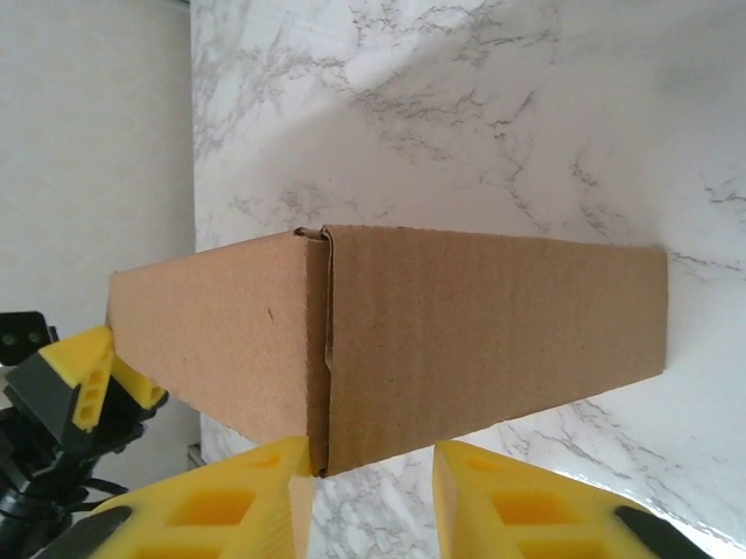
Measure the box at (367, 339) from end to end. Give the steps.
Actual span ≈ 20.4 cm
Edge pixels: (162, 385), (666, 274)
Apparent span = sqrt((666 - 162)^2 + (385 - 274)^2) = 516 px
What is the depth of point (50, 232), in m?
0.62
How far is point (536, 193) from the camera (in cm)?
22.7
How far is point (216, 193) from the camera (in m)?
0.60
